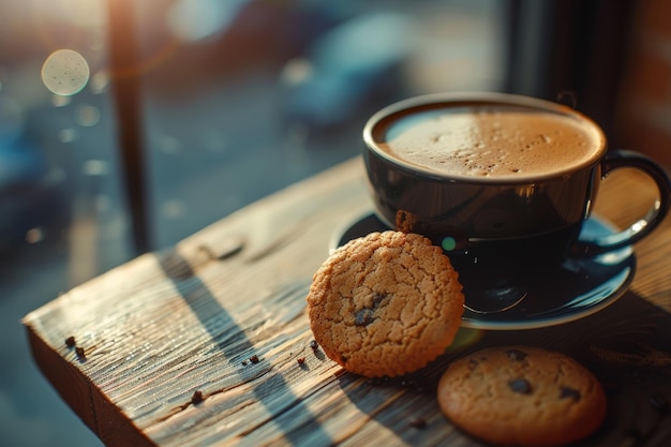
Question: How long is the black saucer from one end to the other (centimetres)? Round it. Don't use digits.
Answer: Twelve centimetres.

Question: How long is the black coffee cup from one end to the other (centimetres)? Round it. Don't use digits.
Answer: Thirteen centimetres.

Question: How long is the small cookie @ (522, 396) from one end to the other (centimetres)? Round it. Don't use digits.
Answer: Six centimetres.

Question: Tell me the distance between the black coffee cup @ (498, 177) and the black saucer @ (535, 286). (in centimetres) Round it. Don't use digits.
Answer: Six centimetres.

